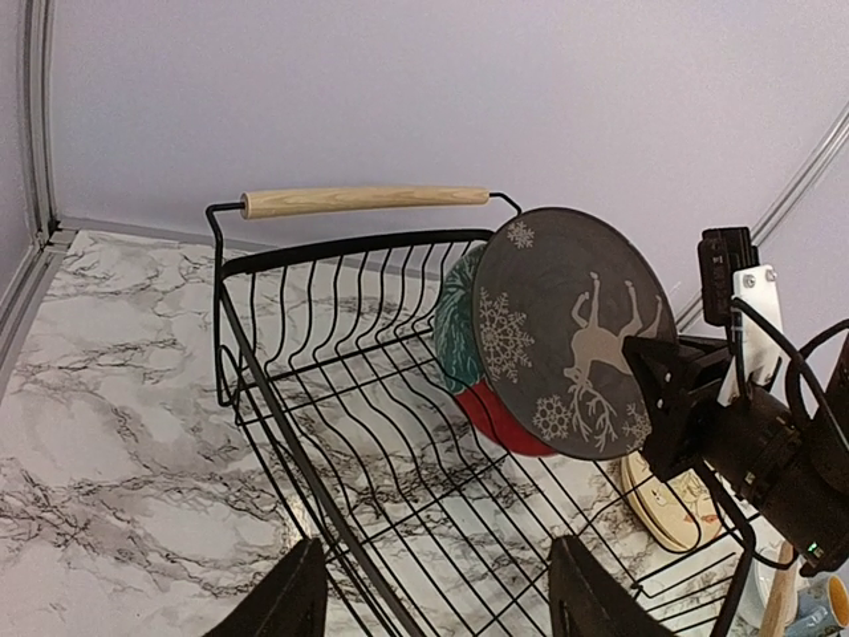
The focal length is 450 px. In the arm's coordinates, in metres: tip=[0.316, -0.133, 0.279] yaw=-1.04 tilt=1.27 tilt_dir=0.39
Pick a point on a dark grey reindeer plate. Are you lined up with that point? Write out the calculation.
Dark grey reindeer plate: at (564, 288)
Going straight down, the gripper lands: below the picture
Offset right in the picture ≈ 0.144 m
Offset up in the picture ≈ 0.249 m
Picture right, in the arm's axes = (cos(yaw), sin(yaw)) = (cos(-1.04), sin(-1.04)) = (0.506, -0.862)
Picture up, in the arm's axes = (-sin(yaw), cos(yaw)) = (0.862, 0.506)
Move = offset right * picture right + offset up * picture up = 0.144 * (0.506, -0.862) + 0.249 * (0.862, 0.506) = (0.288, 0.002) m
New position = tip + move = (0.316, -0.133) + (0.288, 0.002) = (0.604, -0.131) m
Length of the move = sqrt(0.288^2 + 0.002^2) = 0.288 m
Lined up (within 0.02 m)? 0.288 >= 0.02, so no
